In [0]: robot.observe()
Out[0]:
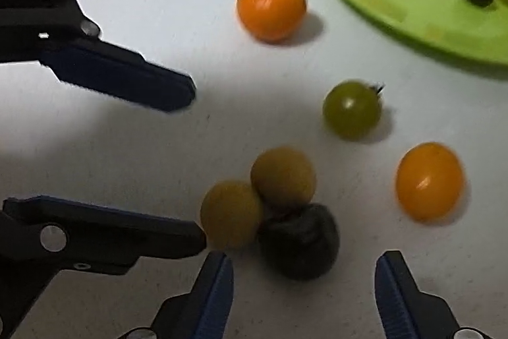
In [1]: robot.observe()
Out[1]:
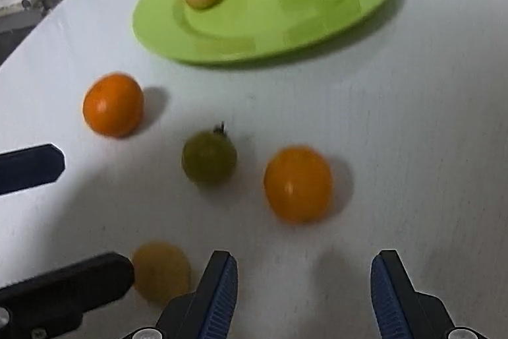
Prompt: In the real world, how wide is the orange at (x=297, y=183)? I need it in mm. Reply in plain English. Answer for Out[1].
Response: To fit around the orange at (x=297, y=183), the fingers should spread 30 millimeters.

